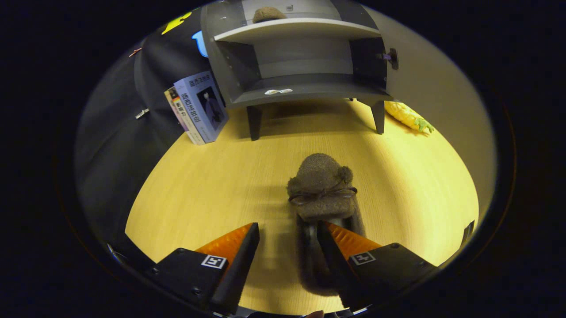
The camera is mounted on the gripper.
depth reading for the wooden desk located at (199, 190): 278 mm
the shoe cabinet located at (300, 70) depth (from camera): 400 mm
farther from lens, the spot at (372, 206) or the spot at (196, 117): the spot at (196, 117)
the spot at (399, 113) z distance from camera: 316 mm
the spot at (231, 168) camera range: 310 mm
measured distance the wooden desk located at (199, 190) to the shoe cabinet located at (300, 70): 516 mm
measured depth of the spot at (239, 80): 284 mm
